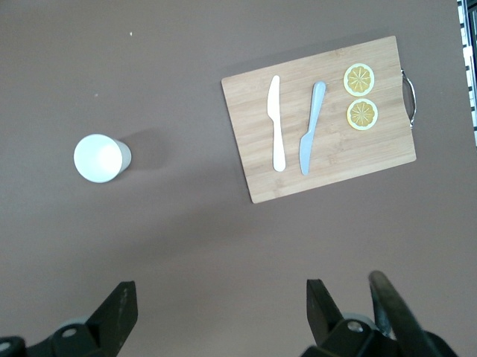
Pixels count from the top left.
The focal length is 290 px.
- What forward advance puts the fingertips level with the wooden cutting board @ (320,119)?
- That'd be 384 millimeters.
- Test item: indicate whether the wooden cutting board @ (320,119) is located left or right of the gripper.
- Right, no doubt.
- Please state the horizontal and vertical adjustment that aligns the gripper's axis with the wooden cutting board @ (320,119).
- Shift 162 millimeters right and 128 millimeters up.
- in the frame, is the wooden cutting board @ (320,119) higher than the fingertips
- Yes.
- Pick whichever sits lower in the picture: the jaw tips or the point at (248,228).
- In the picture, the jaw tips appear lower than the point at (248,228).
